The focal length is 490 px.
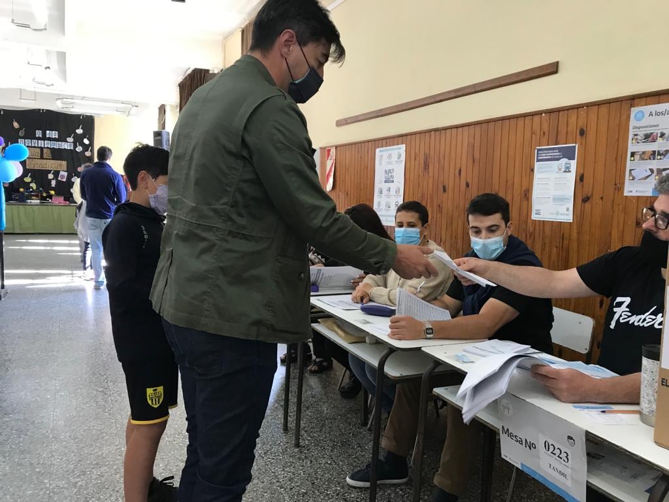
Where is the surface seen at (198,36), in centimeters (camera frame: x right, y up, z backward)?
(-203, 320, -729)

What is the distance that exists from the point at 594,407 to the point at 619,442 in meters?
0.19

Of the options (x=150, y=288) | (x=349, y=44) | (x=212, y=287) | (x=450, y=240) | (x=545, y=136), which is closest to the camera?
(x=212, y=287)

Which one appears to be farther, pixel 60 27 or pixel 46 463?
pixel 60 27

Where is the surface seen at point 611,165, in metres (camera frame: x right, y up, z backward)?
(1.28, 0.39, -2.25)

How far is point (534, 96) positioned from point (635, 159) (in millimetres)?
697

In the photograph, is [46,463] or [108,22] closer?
[46,463]

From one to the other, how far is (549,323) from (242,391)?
4.41 ft

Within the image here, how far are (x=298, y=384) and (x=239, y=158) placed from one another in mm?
1549

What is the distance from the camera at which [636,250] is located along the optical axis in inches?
62.0

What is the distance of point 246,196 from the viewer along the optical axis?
1.09 metres

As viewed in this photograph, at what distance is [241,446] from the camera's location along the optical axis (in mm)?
1137

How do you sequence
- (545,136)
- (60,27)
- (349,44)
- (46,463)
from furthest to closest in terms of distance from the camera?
(60,27), (349,44), (545,136), (46,463)

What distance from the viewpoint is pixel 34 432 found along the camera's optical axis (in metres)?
2.42

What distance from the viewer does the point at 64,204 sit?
40.4 feet

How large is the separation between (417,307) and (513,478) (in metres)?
0.73

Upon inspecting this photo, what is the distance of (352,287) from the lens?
3014 mm

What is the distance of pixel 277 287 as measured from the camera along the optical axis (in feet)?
3.67

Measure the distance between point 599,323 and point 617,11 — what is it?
1.43m

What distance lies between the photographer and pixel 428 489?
2.03 meters

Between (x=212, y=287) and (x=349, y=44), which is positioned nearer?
(x=212, y=287)

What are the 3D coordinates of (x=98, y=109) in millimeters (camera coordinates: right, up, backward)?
(-5503, 3296, -11398)

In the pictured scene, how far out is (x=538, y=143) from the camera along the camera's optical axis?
2.62 meters
